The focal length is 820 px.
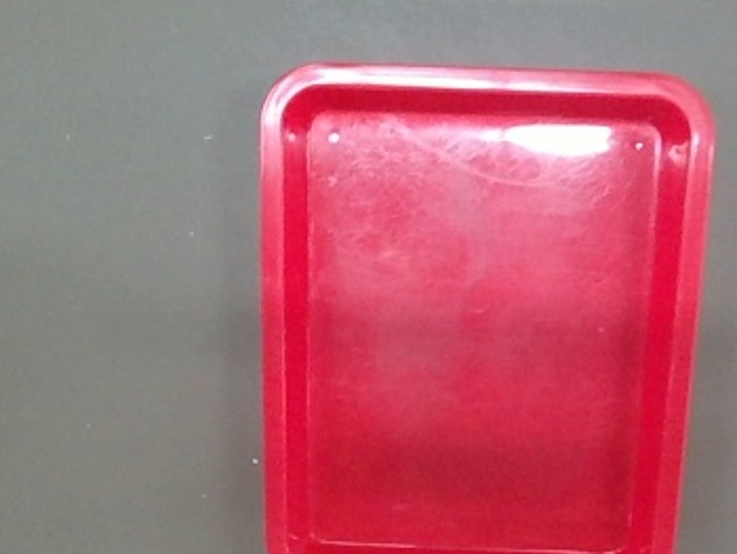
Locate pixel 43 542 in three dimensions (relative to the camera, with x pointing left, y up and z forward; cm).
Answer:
(22.6, -18.5, 57.1)

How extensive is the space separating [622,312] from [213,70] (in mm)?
295

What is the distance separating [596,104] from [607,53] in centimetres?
3.7

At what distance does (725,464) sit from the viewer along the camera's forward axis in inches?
20.11

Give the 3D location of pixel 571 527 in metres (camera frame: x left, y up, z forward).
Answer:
(-0.136, -0.168, 0.524)

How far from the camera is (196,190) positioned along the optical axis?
532 mm

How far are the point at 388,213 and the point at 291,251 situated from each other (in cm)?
6.5

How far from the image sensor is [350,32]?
511 mm

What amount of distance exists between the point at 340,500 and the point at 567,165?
263 millimetres

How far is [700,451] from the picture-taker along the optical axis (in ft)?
1.680

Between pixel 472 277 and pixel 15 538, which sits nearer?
pixel 472 277

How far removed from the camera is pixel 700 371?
1.662 feet

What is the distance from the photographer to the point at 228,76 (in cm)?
52.2

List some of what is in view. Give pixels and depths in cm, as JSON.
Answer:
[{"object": "tray", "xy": [483, 321], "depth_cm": 51.9}]

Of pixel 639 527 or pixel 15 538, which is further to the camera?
pixel 15 538

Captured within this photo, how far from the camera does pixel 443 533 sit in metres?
0.534

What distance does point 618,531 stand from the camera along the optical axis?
1.707ft
